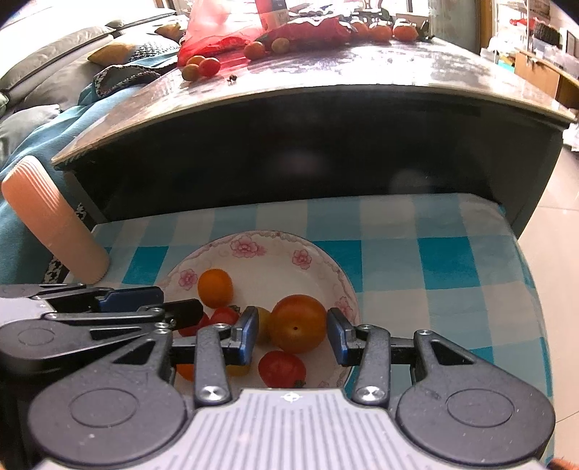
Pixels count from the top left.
Q: How far is the spot at pixel x=73, y=367 from where the picture was taken in centimeters? Answer in JSON.
A: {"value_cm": 6.7}
Q: The spot at pixel x=202, y=110: less than 50 centimetres from camera? Answer in JSON.
A: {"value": true}
Q: What's the distance from my viewpoint to the spot at pixel x=286, y=265 in centimeters? Answer in JSON.
A: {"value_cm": 23.9}
Q: Depth estimate for the spot at pixel x=392, y=39, please. Answer in centimeters. Answer in JSON.
A: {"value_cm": 34.6}
Q: How much distance separates the camera from the spot at pixel x=249, y=40 in centimeters? Answer in JSON.
A: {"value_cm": 48.7}
Q: Give the depth of the spot at pixel x=241, y=169 relative to the camera. Answer in centimeters. Answer in JSON.
A: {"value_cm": 26.7}
